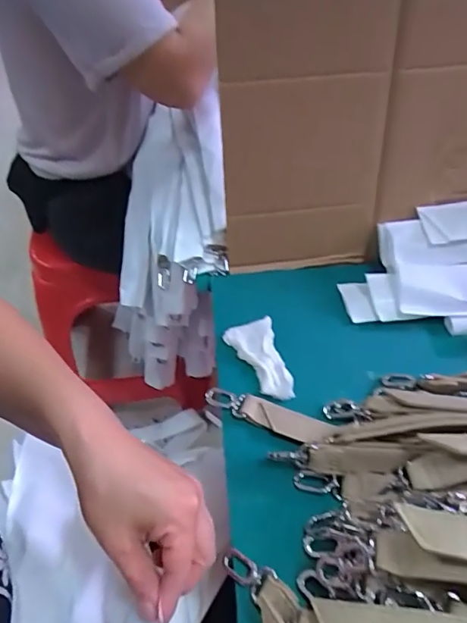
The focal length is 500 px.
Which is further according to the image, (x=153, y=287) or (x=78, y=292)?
(x=78, y=292)

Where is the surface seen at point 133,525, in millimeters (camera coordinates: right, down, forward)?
(-61, 131, 304)

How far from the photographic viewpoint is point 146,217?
772 millimetres

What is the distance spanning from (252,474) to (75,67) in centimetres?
63.6

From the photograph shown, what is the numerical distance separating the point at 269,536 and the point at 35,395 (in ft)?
0.670

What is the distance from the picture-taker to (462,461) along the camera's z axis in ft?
1.122

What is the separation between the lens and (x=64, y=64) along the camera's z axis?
739mm

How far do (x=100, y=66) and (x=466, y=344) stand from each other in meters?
0.566

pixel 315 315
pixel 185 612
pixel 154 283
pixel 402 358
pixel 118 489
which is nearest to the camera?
pixel 118 489

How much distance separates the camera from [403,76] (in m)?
0.486

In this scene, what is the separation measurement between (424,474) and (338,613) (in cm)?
12.4

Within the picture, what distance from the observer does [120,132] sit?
83.1 cm

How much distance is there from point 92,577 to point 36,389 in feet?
0.540

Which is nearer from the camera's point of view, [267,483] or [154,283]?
[267,483]

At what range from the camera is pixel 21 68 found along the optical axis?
2.564 feet

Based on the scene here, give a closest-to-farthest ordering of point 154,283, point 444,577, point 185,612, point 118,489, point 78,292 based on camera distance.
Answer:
point 444,577 → point 118,489 → point 185,612 → point 154,283 → point 78,292

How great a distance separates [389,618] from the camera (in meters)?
0.251

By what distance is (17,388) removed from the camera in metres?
0.364

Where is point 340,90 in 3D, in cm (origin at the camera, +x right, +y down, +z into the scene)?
(11.1, -23.0, 51.6)

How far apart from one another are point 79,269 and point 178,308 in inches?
16.44

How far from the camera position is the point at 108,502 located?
12.03 inches

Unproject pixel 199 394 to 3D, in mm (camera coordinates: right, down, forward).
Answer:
(-87, 209, 1249)

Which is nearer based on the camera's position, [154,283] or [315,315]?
[315,315]
